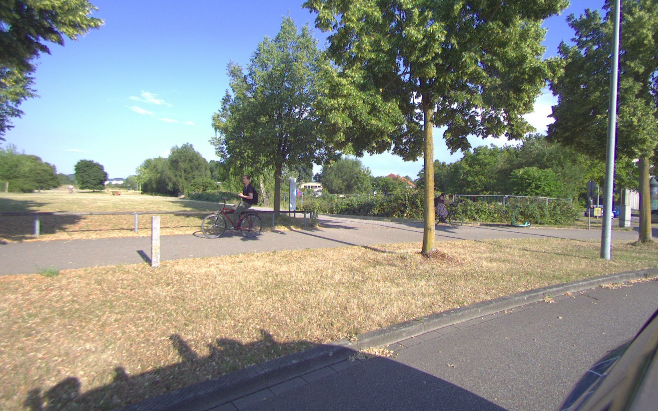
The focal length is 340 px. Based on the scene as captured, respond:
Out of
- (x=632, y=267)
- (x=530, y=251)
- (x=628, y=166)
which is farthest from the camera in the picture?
(x=628, y=166)

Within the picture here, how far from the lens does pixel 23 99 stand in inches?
390

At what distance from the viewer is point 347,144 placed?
6530 millimetres

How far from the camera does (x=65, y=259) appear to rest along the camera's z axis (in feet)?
21.7

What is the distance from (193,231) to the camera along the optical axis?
10958 millimetres

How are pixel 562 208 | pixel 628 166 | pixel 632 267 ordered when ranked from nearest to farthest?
pixel 632 267
pixel 562 208
pixel 628 166

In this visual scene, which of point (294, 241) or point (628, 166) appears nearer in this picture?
point (294, 241)

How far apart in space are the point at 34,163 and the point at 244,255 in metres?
91.7

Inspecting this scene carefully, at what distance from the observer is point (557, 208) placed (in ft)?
81.7

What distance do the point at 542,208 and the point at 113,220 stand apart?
87.1 ft

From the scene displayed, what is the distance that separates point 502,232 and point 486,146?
50.6m

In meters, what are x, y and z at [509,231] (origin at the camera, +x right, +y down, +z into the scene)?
(8.00, 1.27, 14.77)

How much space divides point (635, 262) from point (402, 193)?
18.5 m

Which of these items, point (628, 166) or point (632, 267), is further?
point (628, 166)

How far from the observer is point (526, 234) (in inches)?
553

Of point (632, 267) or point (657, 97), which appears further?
point (657, 97)

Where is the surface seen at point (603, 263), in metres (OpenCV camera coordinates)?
(6.52, 1.40, 7.95)

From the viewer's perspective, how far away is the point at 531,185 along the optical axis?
27108 mm

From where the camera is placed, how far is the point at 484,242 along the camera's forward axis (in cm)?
1130

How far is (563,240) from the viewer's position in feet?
41.4

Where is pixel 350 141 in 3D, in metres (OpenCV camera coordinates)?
(0.50, -1.13, 6.65)

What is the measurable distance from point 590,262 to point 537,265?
2.01 m

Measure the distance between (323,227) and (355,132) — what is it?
742cm
